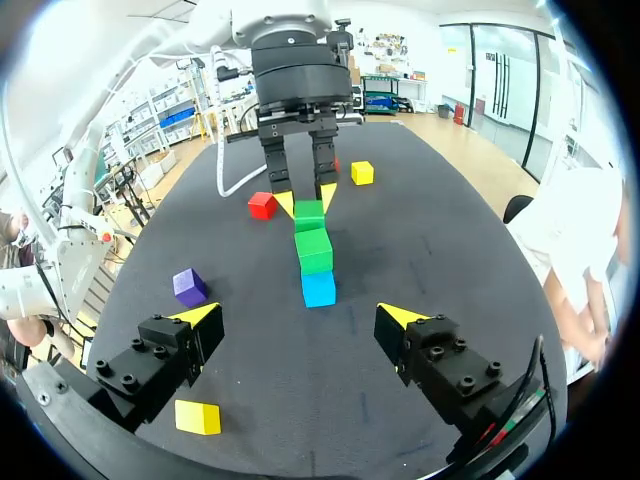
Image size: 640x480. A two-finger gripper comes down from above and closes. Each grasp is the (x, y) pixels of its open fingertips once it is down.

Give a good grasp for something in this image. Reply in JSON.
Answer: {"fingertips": [[347, 178], [375, 175]]}

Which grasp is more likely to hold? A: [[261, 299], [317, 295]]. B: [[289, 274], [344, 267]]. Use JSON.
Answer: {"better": "B", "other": "misses"}

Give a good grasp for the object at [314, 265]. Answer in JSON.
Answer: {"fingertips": [[290, 274], [342, 267]]}

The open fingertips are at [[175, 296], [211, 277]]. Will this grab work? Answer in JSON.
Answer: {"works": true}

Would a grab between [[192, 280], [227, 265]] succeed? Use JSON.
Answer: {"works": false, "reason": "finger_hits_object"}

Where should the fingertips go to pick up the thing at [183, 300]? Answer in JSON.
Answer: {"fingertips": [[174, 305], [212, 280]]}

